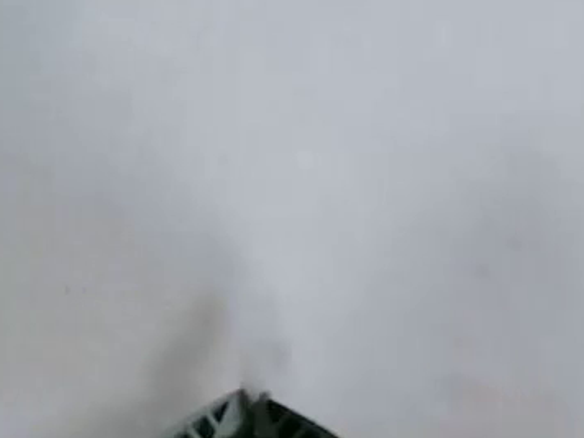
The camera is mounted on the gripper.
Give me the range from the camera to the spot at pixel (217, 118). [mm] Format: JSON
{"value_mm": 128}
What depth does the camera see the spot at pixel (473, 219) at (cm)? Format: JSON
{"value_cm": 13.1}
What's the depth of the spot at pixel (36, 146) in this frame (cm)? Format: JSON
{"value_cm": 12.8}
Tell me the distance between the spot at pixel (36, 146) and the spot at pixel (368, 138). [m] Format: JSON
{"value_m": 0.057}
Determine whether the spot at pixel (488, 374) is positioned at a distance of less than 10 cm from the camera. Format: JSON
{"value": false}
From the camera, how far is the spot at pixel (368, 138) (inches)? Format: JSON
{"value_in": 5.1}
